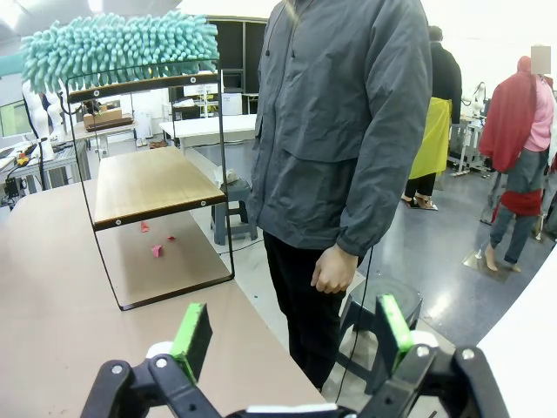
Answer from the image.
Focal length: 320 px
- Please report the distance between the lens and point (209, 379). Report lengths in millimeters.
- 356 mm.
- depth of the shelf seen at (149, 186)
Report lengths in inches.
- 20.0 in.
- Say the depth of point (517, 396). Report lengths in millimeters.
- 288 mm.
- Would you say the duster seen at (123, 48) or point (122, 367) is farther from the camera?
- The duster seen at (123, 48).
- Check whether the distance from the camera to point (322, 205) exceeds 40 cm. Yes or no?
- Yes.
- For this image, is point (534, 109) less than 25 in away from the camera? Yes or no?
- No.
